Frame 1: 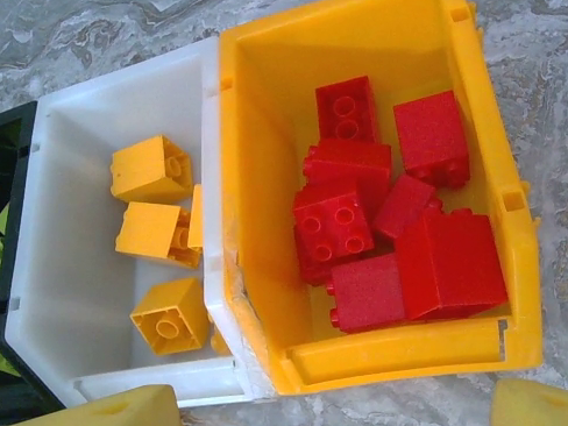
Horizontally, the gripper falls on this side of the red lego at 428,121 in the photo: left
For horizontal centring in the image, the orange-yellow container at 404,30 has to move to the left.
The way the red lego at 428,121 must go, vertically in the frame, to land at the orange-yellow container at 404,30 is up.
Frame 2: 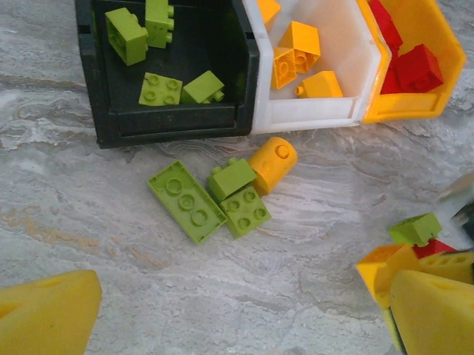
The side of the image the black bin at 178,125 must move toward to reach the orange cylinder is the right.
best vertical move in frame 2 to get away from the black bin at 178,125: down
